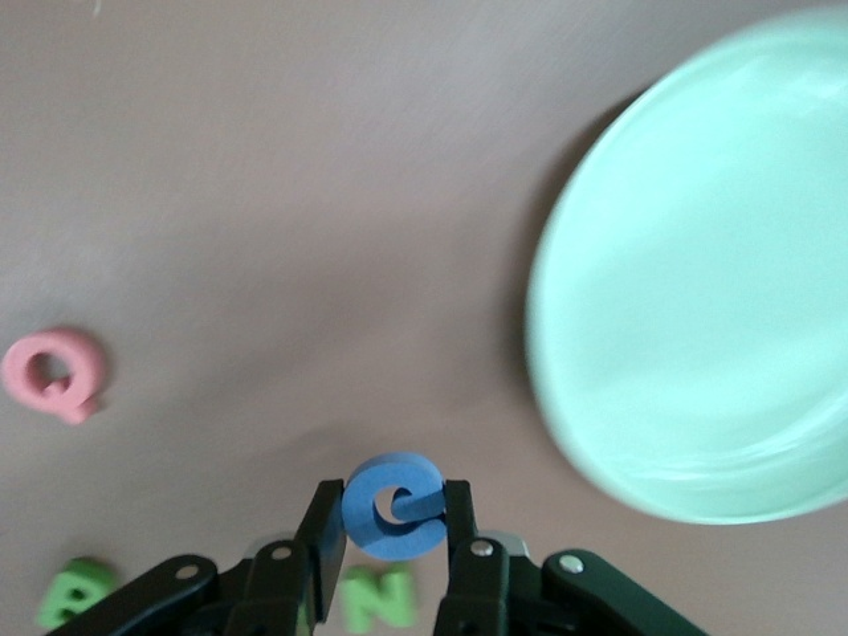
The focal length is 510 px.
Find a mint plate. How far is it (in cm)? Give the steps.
Location: (701, 293)
Edges: (686, 61), (686, 522)
Size in pixels = 522 − 61 = 461 px
True size ≈ 18.5 cm
Distance = focal length × true size / size in pixels = 510 × 18.5 / 461 = 20.5 cm
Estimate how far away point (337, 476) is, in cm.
23.0
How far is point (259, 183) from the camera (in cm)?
19.5
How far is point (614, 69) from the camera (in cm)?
19.7
